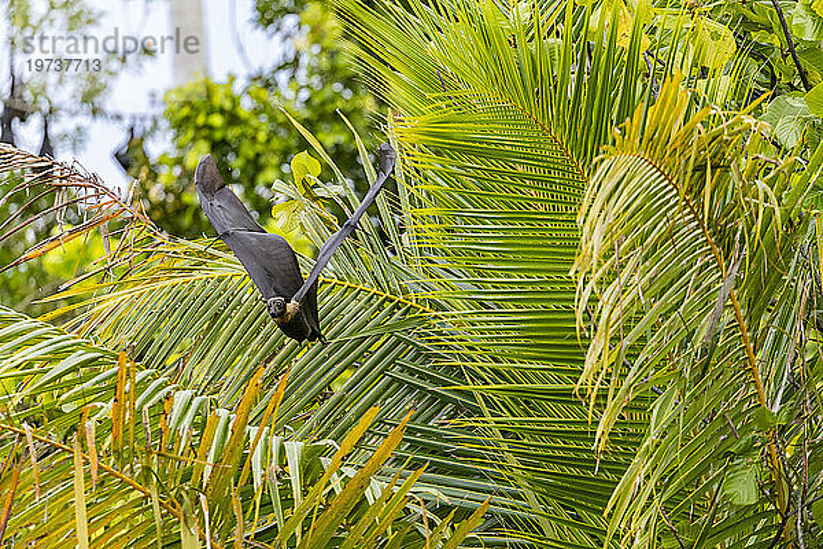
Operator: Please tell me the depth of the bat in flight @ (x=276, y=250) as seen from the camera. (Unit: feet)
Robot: Maybe 11.6 feet.
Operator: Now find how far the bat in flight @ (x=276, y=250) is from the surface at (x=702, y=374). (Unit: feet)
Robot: It's about 3.7 feet.
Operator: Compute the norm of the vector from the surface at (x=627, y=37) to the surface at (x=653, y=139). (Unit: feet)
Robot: roughly 1.7 feet
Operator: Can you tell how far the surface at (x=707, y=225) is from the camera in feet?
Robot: 10.4 feet.
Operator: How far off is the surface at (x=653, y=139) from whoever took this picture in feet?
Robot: The surface at (x=653, y=139) sits about 10.2 feet away.
